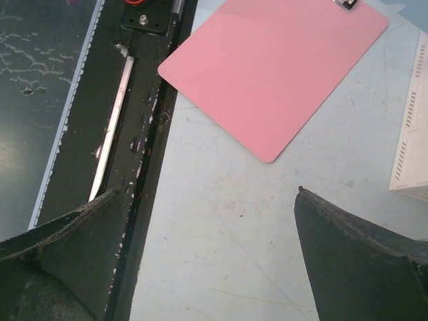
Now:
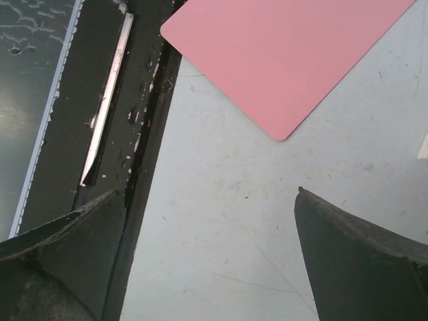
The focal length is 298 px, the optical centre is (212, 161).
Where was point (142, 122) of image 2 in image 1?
[143, 151]
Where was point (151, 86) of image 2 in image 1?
[151, 118]
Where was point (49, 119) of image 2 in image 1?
[58, 151]
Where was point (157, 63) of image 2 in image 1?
[155, 98]
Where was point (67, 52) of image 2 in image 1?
[74, 91]
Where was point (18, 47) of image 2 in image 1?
[31, 88]
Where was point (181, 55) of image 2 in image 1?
[176, 90]
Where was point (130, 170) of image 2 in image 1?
[133, 195]
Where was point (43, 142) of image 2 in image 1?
[52, 172]
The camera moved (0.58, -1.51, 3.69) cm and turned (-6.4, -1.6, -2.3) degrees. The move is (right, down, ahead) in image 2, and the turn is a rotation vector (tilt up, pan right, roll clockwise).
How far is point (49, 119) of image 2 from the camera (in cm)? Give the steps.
Match in image 1: (58, 151)
Lens distortion: small
Corrected for the turn = (58, 151) rotated by (6.4, 1.6, 2.3) degrees = (68, 112)
Shift in x = 68 - 49 = 19 px
Pixels from centre = 68 - 212 = -144 px
Depth = (focal length * move right - pixels from centre * move ahead) / shift = (298 * 0.58 - (-144) * 3.69) / 19 = (172.84 - (-531.36)) / 19 = 704.2 / 19 = 37.1 cm
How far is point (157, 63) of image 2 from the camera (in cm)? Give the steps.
Match in image 1: (155, 98)
Lens distortion: small
Corrected for the turn = (155, 98) rotated by (6.4, 1.6, 2.3) degrees = (165, 60)
Shift in x = 165 - 157 = 8 px, too small to triangulate
Depth by eye ~ 38.6 cm
